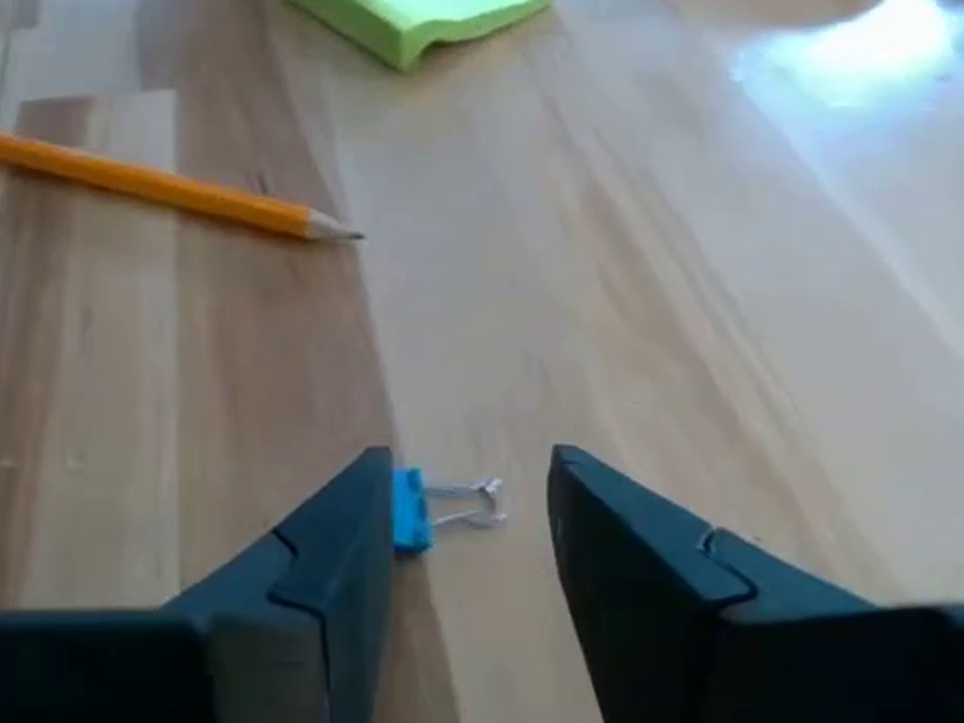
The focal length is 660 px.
To line up with the small blue binder clip at pixel (410, 511), the gripper should sidestep left.
Vertical direction in the photo, the small blue binder clip at pixel (410, 511) to the orange pencil at pixel (67, 157): up.
In the frame, the orange pencil at pixel (67, 157) relative to the small blue binder clip at pixel (410, 511) is on the left.
